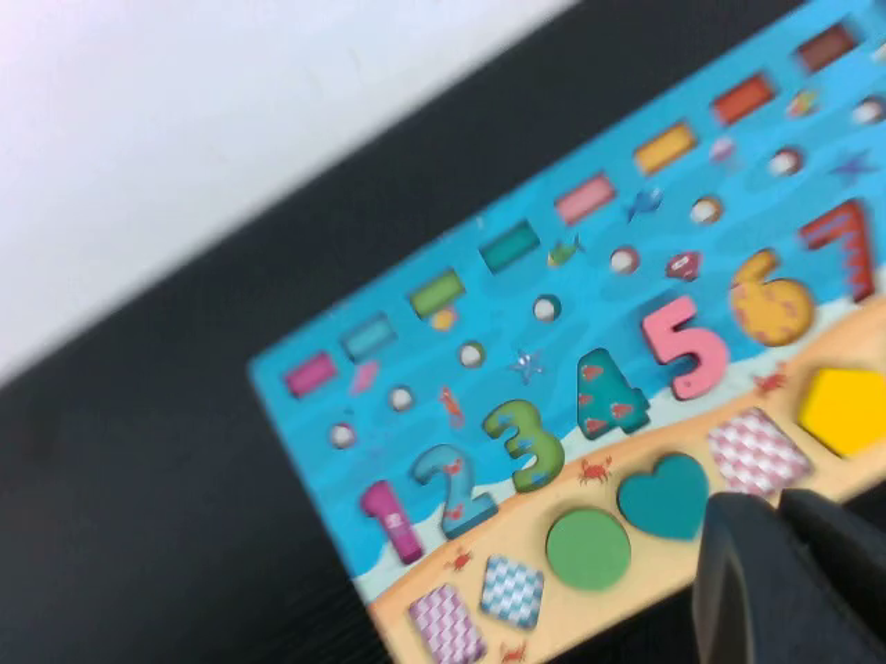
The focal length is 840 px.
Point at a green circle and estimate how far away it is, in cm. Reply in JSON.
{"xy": [589, 545], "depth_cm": 35.9}
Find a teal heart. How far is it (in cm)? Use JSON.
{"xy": [662, 504], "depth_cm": 35.6}
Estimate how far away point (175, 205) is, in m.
0.430
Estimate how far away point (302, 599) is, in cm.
41.5
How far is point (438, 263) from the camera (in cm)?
41.8
